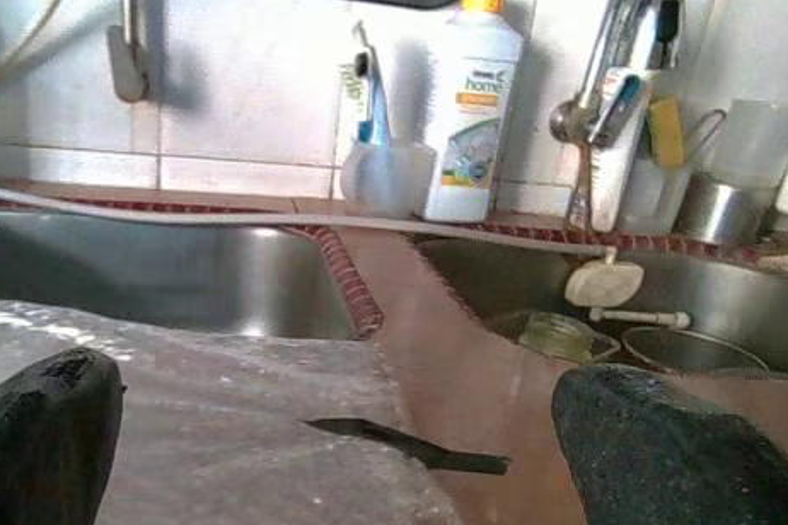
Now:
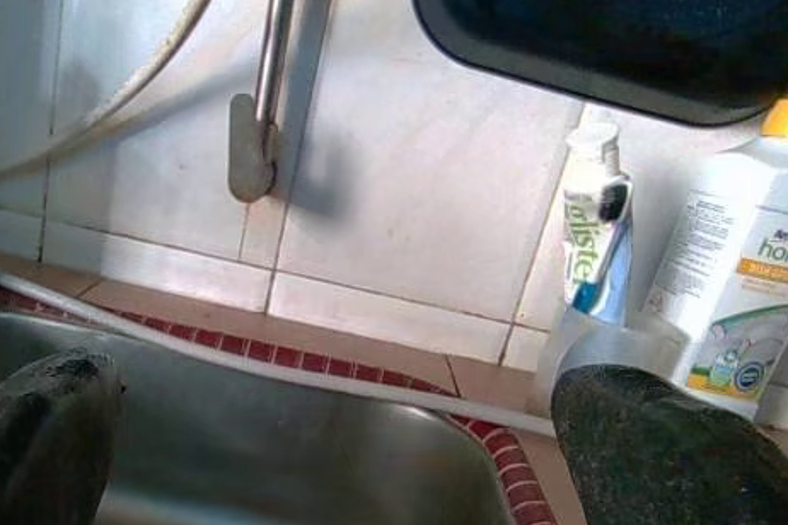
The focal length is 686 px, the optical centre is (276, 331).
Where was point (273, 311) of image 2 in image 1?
[164, 185]
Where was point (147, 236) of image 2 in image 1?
[61, 144]
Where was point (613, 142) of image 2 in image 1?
[358, 26]
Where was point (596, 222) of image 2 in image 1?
[359, 80]
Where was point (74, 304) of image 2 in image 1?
[19, 196]
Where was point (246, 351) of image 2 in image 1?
[149, 209]
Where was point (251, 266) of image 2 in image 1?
[142, 155]
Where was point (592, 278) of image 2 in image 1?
[365, 118]
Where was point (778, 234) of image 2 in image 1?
[475, 73]
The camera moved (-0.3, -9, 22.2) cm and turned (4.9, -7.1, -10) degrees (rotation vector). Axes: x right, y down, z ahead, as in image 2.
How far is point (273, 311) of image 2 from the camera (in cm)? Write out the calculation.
In image 1: (164, 185)
Lens distortion: small
Corrected for the turn = (164, 185) rotated by (-4.9, 7.1, 10) degrees = (272, 237)
Disparity in y = 237 - 311 = -74 px
Pixels from centre = 237 - 331 = -94 px
Depth = (focal length * move down - pixels from centre * move ahead) / disparity = (686 * (-9) - (-94) * 22.2) / (-74) = (-6174 - (-2086.8)) / (-74) = -4087.2 / (-74) = 55.2 cm
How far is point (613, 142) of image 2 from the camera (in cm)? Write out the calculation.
In image 1: (358, 26)
Lens distortion: small
Corrected for the turn = (358, 26) rotated by (-4.9, 7.1, 10) degrees = (488, 112)
Disparity in x = 488 - 613 = -125 px
Pixels from centre = 488 - 276 = 212 px
Depth = (focal length * move right - pixels from centre * move ahead) / disparity = (686 * (-0.3) - 212 * 22.2) / (-125) = (-205.8 - 4706.4) / (-125) = -4912.2 / (-125) = 39.3 cm
